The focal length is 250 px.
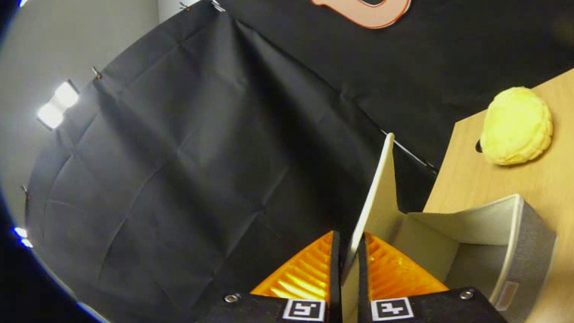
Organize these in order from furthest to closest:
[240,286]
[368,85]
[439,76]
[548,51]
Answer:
1. [368,85]
2. [240,286]
3. [439,76]
4. [548,51]

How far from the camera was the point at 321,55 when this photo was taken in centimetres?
93.8

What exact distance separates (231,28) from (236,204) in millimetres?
909

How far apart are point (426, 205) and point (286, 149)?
1.774 feet

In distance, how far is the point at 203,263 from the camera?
823 mm

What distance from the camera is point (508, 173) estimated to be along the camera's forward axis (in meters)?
0.344

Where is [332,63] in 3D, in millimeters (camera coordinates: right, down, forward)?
(174, -460, 936)

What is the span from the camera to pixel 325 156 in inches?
37.58

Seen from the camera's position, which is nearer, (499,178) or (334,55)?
(499,178)

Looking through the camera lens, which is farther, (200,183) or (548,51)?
(200,183)

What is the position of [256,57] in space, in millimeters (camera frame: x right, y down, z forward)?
(-155, -508, 1001)

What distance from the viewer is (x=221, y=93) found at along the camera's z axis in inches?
37.66

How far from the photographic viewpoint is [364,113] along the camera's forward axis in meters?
1.007

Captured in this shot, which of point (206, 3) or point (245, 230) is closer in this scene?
point (245, 230)

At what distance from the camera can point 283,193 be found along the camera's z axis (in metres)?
0.897

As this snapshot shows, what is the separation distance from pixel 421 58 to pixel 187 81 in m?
0.924

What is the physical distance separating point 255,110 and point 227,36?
473 millimetres

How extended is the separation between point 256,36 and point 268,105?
41.3cm

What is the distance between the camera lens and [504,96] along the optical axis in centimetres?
32.5

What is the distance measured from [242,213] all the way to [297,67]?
2.302 ft

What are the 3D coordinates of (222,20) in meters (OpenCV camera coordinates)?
(-0.381, -0.789, 1.046)

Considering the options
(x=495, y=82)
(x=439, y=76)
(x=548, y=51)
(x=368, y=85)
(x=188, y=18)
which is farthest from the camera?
(x=188, y=18)

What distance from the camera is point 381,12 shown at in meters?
0.573
